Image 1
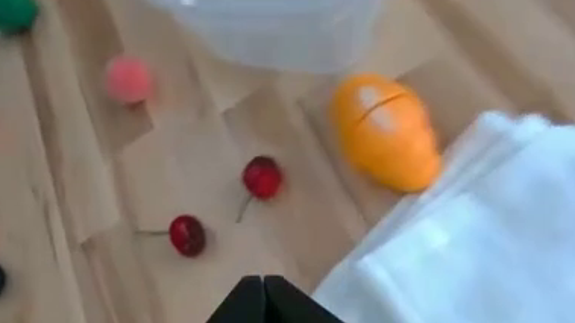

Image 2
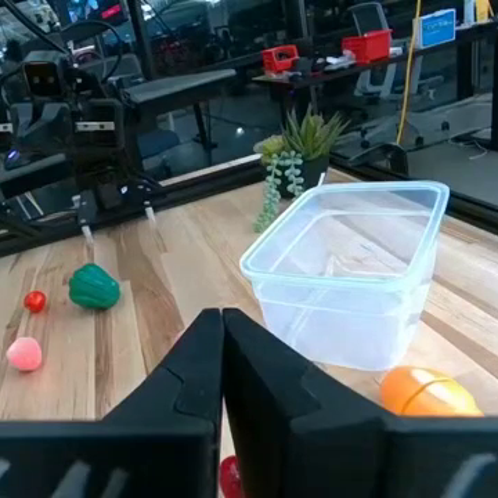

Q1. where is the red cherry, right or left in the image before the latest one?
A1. Left.

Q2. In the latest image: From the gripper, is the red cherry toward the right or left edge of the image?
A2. Left.

